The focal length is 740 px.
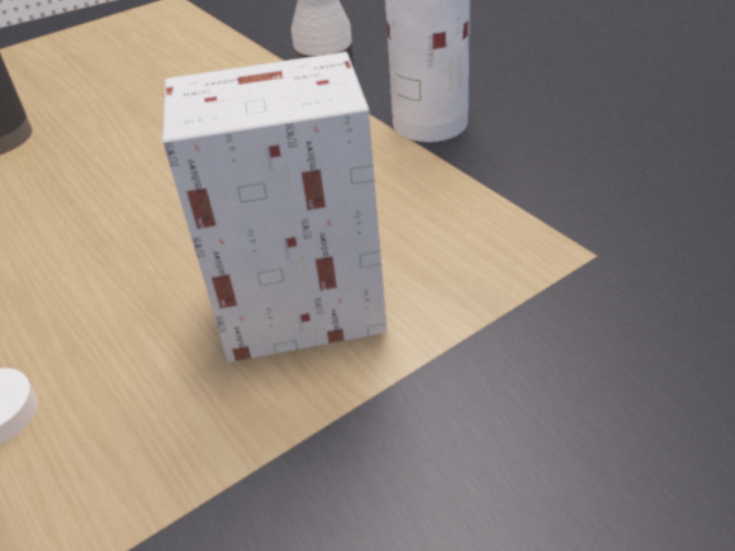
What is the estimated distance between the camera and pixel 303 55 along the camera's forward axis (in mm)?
573

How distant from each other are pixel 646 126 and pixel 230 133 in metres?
0.396

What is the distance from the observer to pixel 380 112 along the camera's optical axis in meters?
0.655

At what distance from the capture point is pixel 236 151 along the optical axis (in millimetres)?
353

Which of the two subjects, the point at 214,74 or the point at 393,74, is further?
the point at 393,74

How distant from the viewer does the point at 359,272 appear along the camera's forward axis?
0.417 meters

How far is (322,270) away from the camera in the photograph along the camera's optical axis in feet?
1.347

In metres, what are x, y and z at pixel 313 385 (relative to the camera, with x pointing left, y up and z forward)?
(0.031, -0.063, 0.426)

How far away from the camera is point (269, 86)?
1.232 feet

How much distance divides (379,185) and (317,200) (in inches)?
7.71

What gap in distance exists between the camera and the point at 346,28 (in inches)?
22.34

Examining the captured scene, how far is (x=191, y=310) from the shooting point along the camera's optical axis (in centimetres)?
48.0

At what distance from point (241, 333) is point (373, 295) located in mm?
79

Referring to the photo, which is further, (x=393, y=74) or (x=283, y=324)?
(x=393, y=74)

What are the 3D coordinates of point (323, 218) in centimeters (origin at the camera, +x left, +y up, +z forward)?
(2.3, 3.0, 38.8)

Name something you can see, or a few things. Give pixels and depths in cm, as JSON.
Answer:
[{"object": "box", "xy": [279, 202], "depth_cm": 37.6}]

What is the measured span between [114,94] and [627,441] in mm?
568
